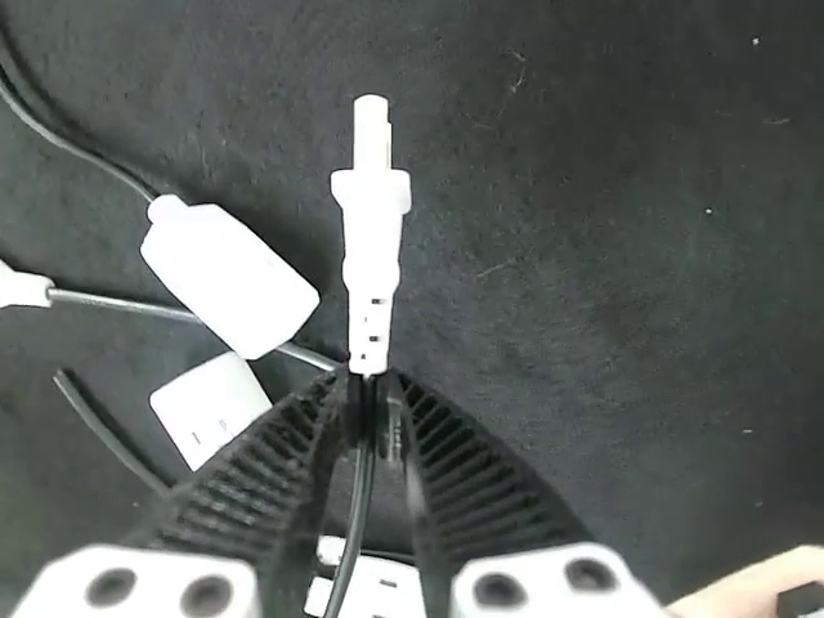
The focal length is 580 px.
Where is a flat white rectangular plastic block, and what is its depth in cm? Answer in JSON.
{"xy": [213, 410], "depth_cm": 19.1}
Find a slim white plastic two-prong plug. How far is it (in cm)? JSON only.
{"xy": [371, 258], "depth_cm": 11.4}
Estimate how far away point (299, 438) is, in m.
0.104
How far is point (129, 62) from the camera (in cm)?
18.1
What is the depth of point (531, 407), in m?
0.183
